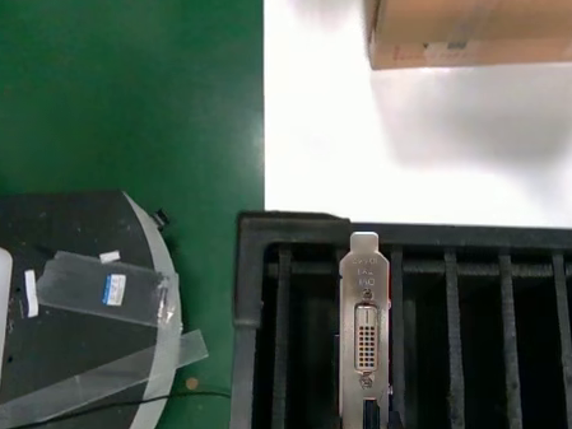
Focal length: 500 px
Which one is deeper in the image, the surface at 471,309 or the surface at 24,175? The surface at 24,175 is the more distant one.
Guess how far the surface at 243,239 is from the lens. I'd estimate 1.1 ft.
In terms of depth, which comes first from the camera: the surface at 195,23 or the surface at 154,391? The surface at 154,391, I think.
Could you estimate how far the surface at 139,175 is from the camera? 4.2 ft, roughly.
